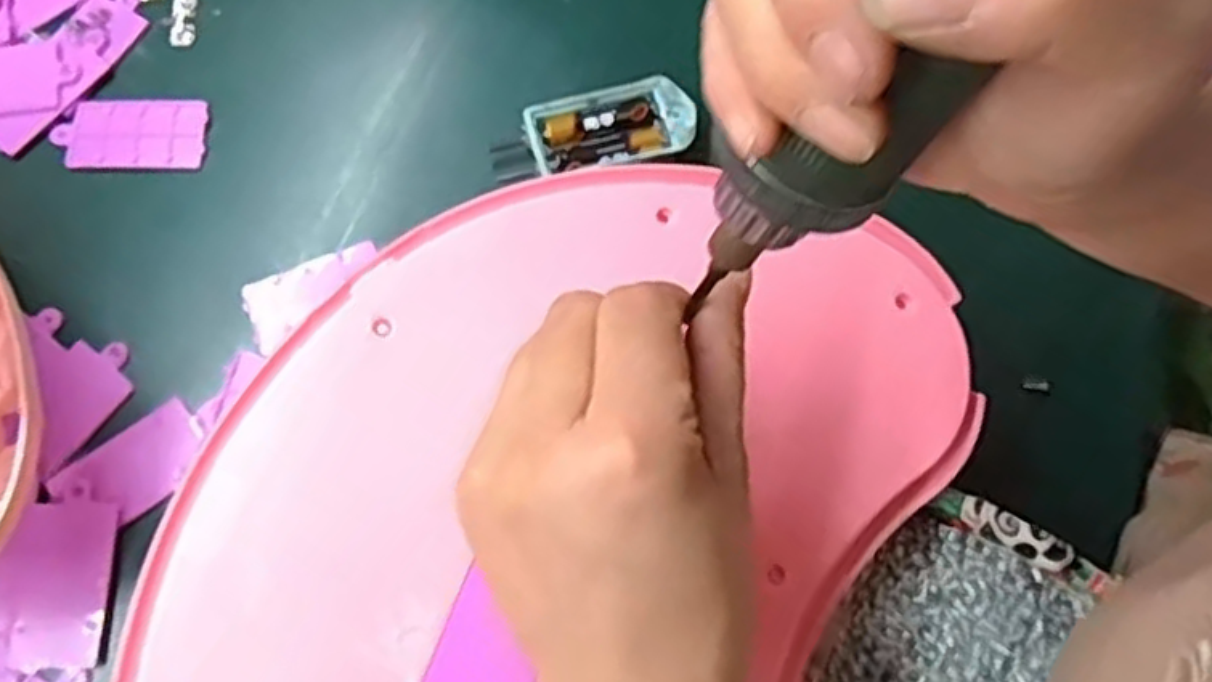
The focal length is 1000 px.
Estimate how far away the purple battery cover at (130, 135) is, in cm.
45.4
